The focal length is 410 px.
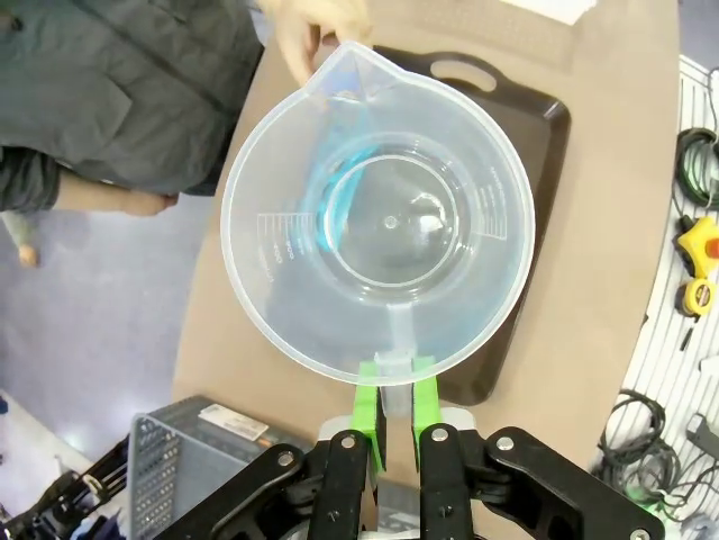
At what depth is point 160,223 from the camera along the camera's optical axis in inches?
60.05

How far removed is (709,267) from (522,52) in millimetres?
460

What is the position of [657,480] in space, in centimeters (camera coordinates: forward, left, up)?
(53.8, -54.2, -37.5)

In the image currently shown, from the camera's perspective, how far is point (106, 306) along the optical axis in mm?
1579

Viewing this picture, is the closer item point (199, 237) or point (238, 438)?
point (238, 438)

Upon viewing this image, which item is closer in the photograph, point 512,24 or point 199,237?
point 512,24

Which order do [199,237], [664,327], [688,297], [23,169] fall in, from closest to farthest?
[23,169] < [688,297] < [664,327] < [199,237]

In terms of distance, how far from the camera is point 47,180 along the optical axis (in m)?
0.459

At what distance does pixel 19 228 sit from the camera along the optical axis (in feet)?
5.019

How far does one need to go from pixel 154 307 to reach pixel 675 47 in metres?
1.816

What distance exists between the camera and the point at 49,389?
5.456 feet

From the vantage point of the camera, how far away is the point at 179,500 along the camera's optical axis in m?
0.545

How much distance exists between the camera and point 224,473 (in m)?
0.529

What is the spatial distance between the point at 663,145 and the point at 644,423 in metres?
0.474

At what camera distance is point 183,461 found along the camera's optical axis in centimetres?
53.9

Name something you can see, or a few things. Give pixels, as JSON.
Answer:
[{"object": "clear measuring jug", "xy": [380, 214]}]

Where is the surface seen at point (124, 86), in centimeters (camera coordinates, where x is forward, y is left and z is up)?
(38.5, 27.9, 22.3)

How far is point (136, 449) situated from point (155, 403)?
52.53 inches
